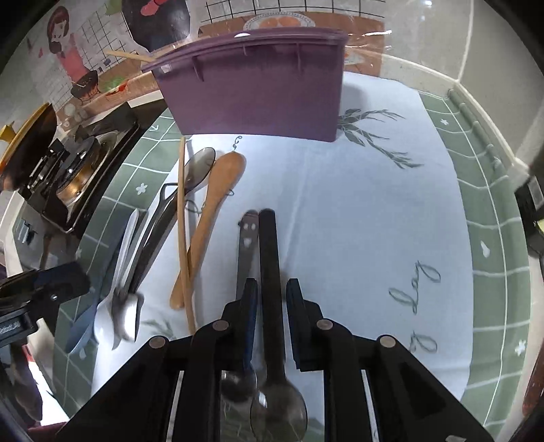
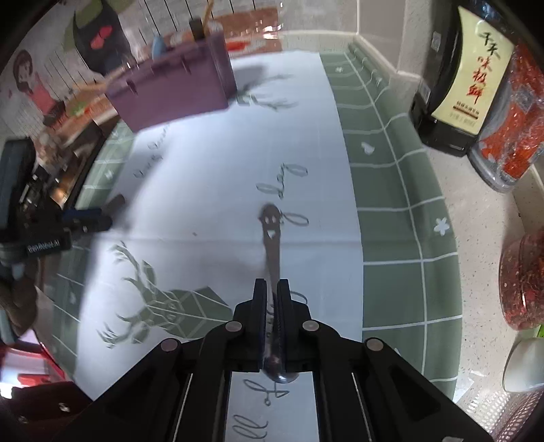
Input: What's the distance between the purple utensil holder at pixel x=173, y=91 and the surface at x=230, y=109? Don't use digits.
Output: Eight centimetres.
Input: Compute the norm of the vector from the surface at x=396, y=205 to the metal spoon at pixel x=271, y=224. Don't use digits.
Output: Eleven centimetres.
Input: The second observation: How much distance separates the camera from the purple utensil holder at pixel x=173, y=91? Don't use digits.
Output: Twenty-one centimetres.
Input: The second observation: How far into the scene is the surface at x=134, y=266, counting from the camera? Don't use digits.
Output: Seventeen centimetres.
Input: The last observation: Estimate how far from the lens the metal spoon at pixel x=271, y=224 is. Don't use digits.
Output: Seventeen centimetres.
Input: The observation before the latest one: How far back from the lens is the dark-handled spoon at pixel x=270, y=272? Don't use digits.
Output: Thirteen centimetres.
